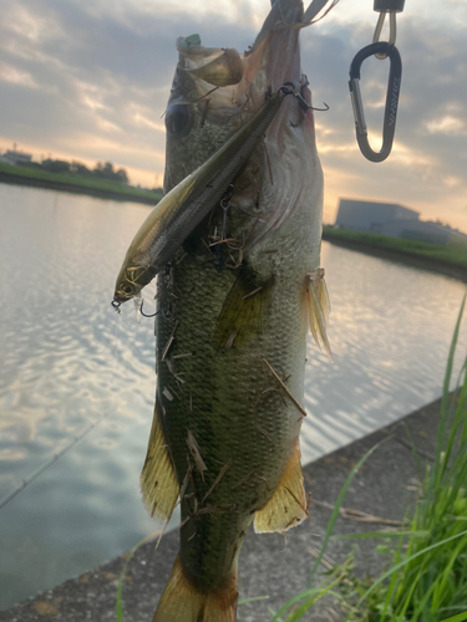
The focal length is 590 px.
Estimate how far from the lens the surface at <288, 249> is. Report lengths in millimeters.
305 mm
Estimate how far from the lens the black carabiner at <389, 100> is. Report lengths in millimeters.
289 mm
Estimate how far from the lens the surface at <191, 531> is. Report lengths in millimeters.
334 mm
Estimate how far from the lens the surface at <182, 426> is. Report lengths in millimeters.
319 mm
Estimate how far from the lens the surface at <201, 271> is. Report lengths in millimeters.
298 mm
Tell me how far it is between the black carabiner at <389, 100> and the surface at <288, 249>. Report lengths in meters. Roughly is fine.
0.09 m
